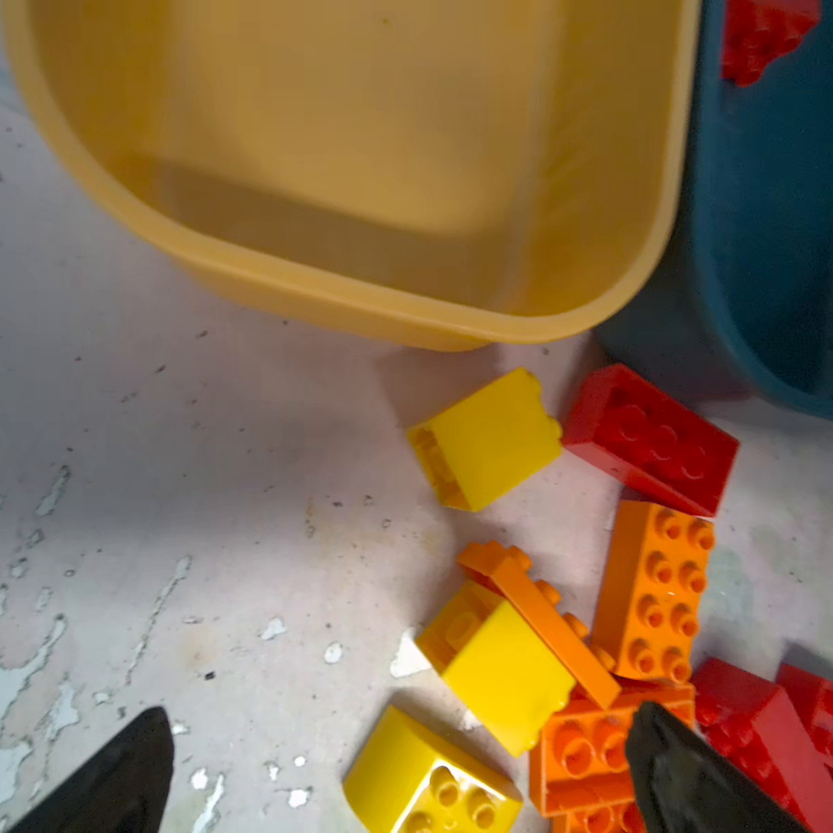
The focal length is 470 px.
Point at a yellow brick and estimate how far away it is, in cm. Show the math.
Position in the image: (487, 443)
Edge pixels: (428, 478), (546, 412)
Size in pixels = sqrt((546 - 428)**2 + (478 - 412)**2) = 135 px
Actual size ~ 4.6 cm
Distance from the camera = focal length * actual size / size in pixels = 470 * 4.6 / 135 = 16.0 cm
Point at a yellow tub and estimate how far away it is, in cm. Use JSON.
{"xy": [404, 171], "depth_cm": 17.6}
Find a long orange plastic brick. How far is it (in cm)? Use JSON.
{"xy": [496, 565], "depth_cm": 15.5}
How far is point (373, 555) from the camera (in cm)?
17.4
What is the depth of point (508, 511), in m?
0.187
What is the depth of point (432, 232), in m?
0.178
